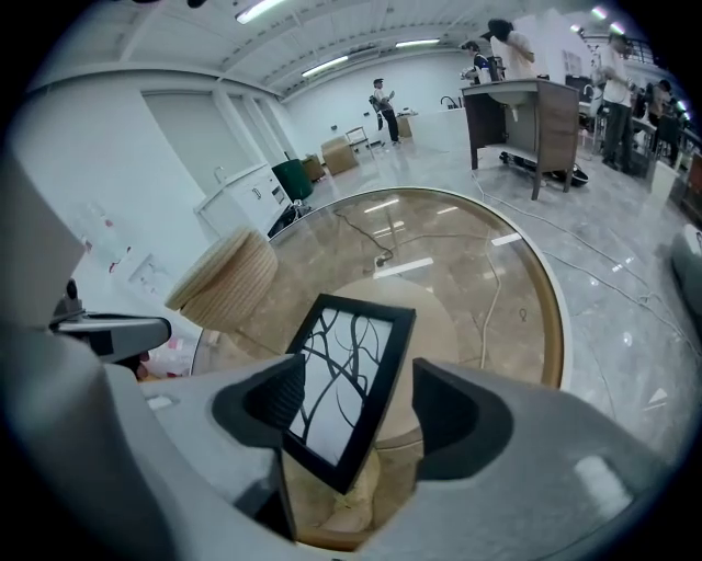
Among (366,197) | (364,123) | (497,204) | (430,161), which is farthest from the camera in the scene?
(364,123)

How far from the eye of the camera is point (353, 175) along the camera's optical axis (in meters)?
2.437

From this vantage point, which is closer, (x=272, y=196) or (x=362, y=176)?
(x=272, y=196)

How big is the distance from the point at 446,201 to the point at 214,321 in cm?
45.2

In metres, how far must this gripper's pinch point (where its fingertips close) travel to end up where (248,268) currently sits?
0.214

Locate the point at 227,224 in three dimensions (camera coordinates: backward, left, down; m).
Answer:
(-1.352, 1.245, -0.509)

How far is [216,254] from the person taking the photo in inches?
7.05

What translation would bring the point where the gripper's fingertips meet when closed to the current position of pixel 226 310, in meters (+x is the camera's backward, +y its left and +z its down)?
(-0.107, 0.189, 0.000)

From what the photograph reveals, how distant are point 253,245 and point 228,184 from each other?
58.16 inches

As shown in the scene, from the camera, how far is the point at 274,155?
3065mm

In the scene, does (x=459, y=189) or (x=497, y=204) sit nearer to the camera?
(x=497, y=204)

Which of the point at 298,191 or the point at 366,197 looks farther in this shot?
the point at 298,191

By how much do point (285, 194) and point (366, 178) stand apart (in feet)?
3.756

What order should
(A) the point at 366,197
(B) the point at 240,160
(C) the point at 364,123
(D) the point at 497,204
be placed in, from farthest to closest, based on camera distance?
(C) the point at 364,123 > (B) the point at 240,160 > (D) the point at 497,204 > (A) the point at 366,197

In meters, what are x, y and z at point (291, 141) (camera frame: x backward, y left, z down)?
(-3.513, 1.682, -3.538)

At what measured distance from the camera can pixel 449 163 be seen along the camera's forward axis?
1.540 meters

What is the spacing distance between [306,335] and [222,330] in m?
0.176

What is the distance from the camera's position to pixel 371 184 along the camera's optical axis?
1835mm

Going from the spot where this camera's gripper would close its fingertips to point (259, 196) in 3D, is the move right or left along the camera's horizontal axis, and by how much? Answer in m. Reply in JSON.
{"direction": "left", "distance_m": 1.014}

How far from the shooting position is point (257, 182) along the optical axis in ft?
4.982

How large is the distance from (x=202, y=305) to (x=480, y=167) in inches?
85.07

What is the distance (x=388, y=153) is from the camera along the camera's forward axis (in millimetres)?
2836

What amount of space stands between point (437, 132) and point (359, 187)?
1554 mm

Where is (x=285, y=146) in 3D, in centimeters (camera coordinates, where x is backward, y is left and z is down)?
(-346.5, 179.3, -335.9)

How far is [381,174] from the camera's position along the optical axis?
198.0 cm

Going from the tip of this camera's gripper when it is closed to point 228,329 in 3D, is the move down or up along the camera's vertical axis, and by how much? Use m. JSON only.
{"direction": "down", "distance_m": 0.034}

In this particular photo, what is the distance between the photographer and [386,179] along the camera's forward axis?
1797mm
